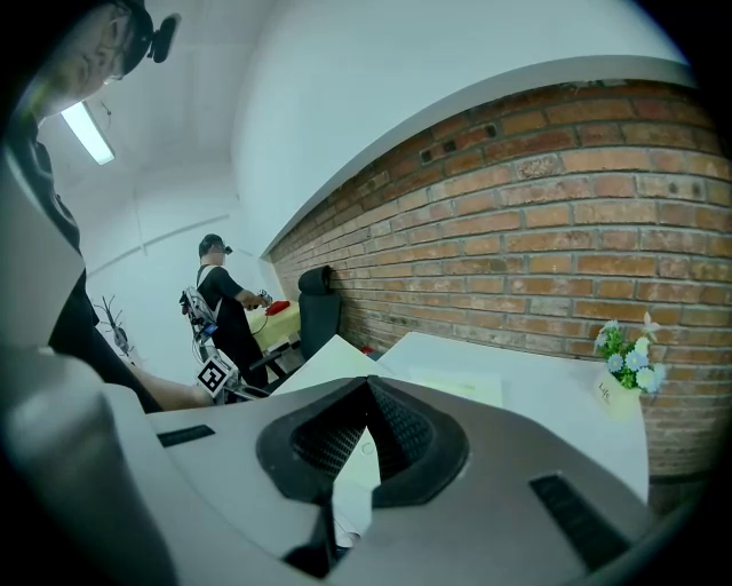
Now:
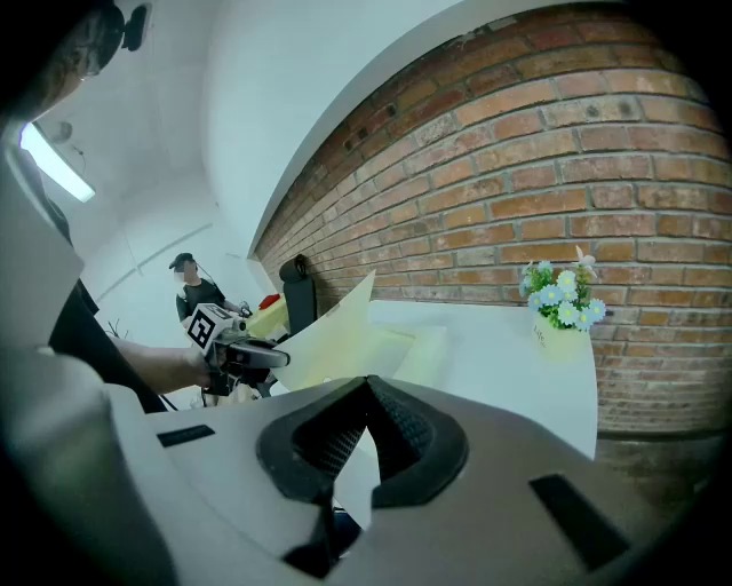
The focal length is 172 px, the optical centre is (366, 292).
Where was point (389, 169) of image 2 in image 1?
[475, 194]
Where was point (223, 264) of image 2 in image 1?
[235, 259]
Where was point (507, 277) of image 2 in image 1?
[574, 330]
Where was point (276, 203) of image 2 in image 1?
[313, 204]
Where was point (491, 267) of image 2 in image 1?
[562, 318]
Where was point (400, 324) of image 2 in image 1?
[455, 368]
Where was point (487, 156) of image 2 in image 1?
[585, 208]
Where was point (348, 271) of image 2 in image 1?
[386, 295]
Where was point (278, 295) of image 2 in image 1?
[288, 303]
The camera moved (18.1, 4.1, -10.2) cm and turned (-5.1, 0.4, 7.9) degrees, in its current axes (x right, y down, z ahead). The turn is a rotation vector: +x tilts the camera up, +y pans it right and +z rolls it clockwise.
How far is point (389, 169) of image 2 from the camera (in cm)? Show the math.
In image 1: (475, 194)
Lens distortion: too large to triangulate
Estimated depth ≈ 46.4 cm
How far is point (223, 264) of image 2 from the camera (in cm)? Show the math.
In image 1: (235, 259)
Lens distortion: too large to triangulate
Estimated depth ≈ 206.5 cm
